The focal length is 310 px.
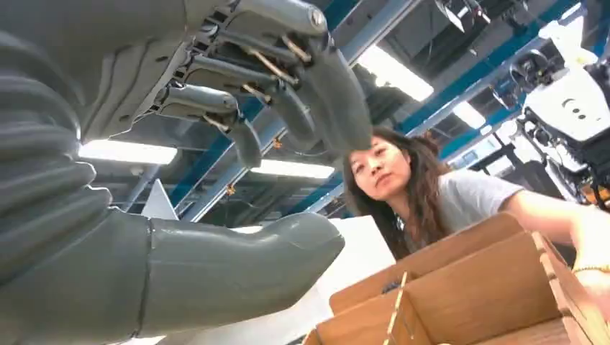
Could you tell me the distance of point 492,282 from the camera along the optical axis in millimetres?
204

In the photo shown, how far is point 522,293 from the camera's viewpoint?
0.640 ft

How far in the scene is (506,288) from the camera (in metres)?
0.200

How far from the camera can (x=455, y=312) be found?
0.222 meters

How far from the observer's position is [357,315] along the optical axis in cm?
26.6

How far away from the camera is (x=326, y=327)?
0.289m

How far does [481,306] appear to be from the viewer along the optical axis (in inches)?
8.31

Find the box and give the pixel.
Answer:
(468, 288)

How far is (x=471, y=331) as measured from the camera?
218 mm
